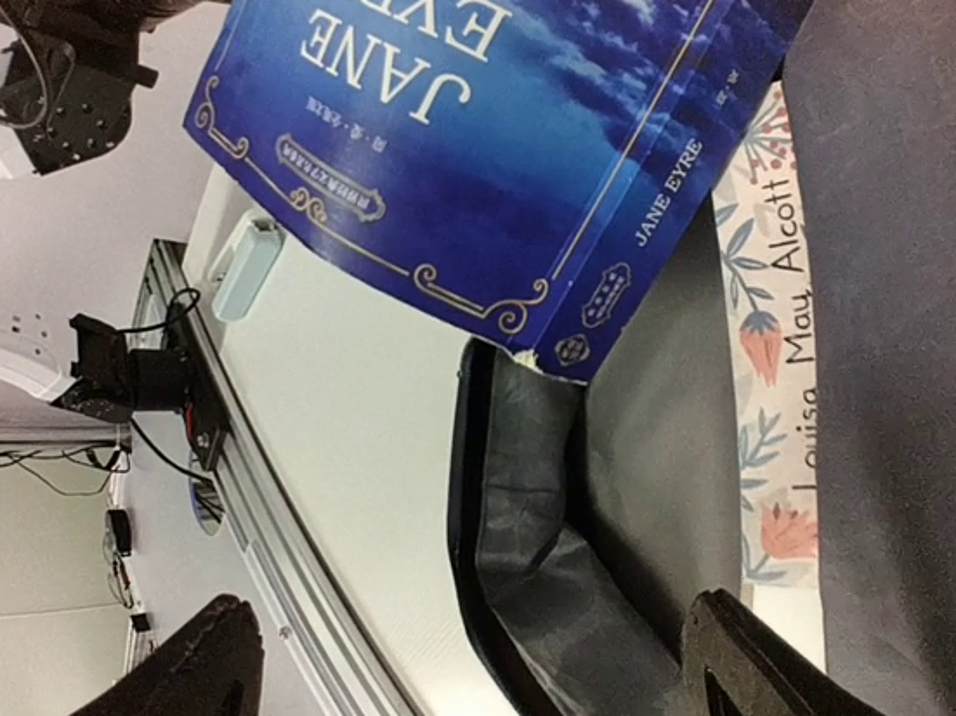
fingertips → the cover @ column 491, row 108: 11.2 cm.
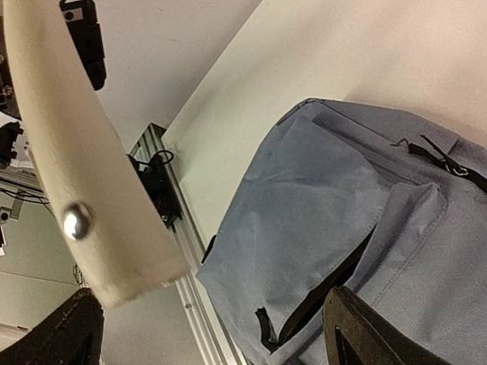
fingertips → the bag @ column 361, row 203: 18.8 cm.
